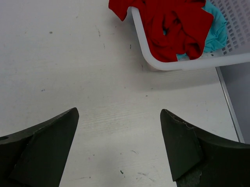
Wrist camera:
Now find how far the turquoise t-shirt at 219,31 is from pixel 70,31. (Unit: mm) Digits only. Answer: 353
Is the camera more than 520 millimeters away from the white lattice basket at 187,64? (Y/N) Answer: N
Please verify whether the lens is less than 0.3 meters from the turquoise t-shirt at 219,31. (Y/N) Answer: N
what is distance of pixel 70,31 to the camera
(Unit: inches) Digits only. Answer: 14.2
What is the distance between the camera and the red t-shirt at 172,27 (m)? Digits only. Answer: 0.344
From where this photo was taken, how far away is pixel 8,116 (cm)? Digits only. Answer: 30.1
